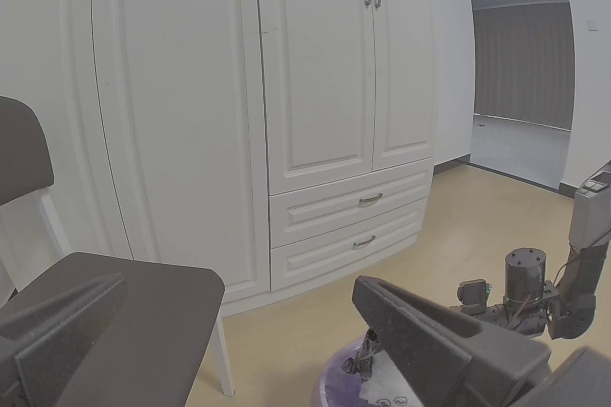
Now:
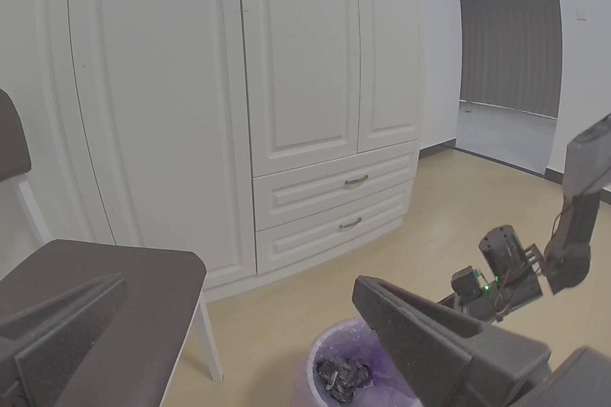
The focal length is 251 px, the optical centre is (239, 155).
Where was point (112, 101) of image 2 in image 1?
[134, 119]
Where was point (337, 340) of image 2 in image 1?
[348, 357]
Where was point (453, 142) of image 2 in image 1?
[467, 157]
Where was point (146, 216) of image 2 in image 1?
[164, 231]
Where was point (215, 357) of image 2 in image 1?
[228, 372]
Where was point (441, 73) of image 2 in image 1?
[454, 88]
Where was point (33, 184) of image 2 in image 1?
[55, 198]
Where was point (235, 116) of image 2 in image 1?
[253, 136]
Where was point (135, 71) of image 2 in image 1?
[156, 91]
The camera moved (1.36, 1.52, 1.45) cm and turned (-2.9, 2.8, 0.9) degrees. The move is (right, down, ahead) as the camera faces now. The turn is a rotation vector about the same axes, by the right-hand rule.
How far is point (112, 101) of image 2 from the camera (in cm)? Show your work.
Same point in image 1: (134, 119)
Lens distortion: too large to triangulate
Estimated depth ≈ 52.4 cm
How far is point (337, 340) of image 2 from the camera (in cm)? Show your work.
Same point in image 1: (348, 357)
Lens distortion: too large to triangulate
Estimated depth ≈ 41.9 cm
